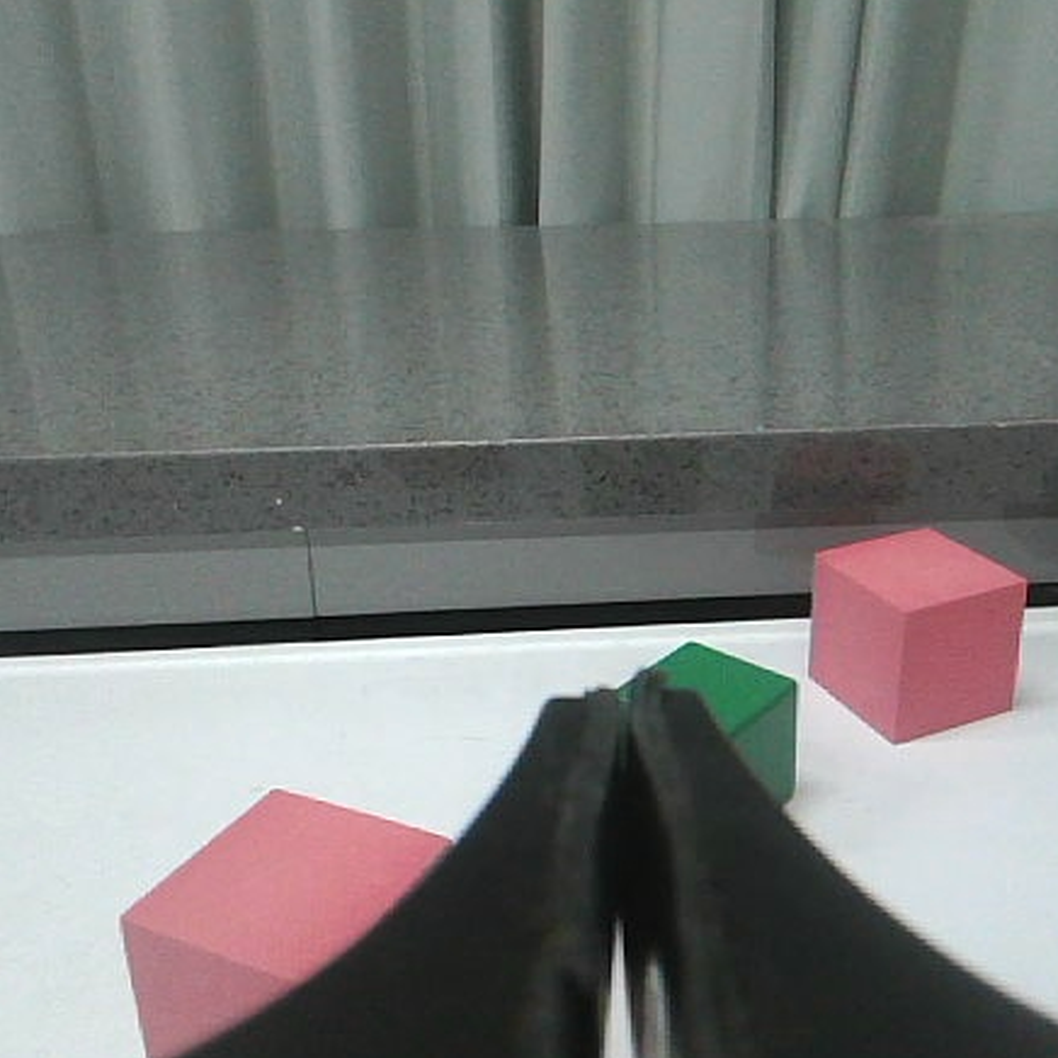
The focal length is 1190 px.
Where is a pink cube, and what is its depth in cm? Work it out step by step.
Pixel: (918, 615)
Opposite edges: (811, 630), (1017, 640)
Size in pixels = √((1017 - 811)² + (640 - 630)²) = 206 px
True size ≈ 8.2 cm
Distance from the camera = focal length · true size / size in pixels = 1190 · 8.2 / 206 = 47.4 cm
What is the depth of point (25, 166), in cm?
109.0
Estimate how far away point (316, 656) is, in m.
0.545
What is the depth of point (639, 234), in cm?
105.7
